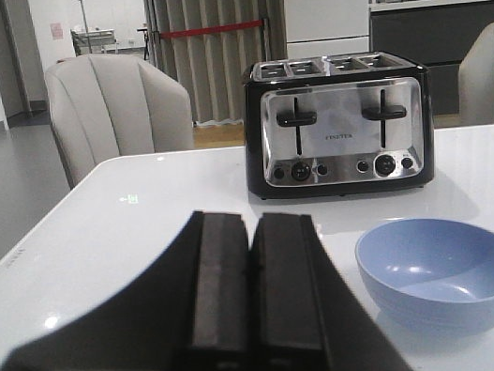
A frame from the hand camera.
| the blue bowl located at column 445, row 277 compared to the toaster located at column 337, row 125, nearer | the blue bowl |
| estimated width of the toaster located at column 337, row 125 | 25.3 centimeters |
